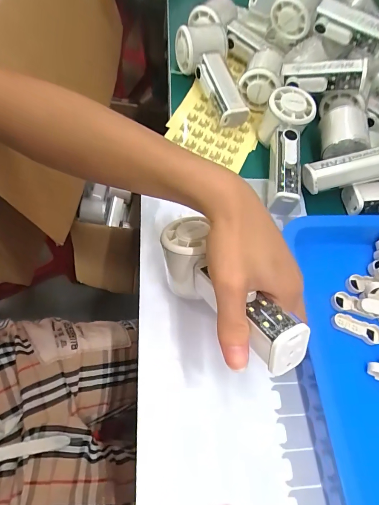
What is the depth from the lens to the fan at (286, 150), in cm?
39.3
